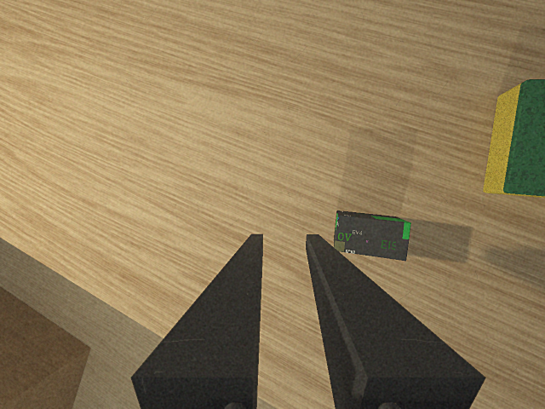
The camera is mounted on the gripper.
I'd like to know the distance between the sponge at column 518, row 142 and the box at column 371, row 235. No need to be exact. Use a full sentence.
The sponge at column 518, row 142 and the box at column 371, row 235 sit about 150 millimetres from each other.
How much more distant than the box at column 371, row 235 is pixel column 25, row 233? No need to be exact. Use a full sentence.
The distance from the camera to pixel column 25, row 233 exceeds that to the box at column 371, row 235 by 188 millimetres.
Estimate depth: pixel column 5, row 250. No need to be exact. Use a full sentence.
Pixel column 5, row 250 is at a depth of 1442 millimetres.
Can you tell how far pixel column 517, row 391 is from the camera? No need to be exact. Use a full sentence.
Along the camera's viewing axis, pixel column 517, row 391 is 254 millimetres out.
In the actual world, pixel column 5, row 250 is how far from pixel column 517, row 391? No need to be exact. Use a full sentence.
The real-world distance between pixel column 5, row 250 and pixel column 517, row 391 is approximately 2202 millimetres.
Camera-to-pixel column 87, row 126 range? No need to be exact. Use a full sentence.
The range from the camera to pixel column 87, row 126 is 371 millimetres.
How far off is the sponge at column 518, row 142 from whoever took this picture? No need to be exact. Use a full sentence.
The sponge at column 518, row 142 has a depth from the camera of 212 millimetres.
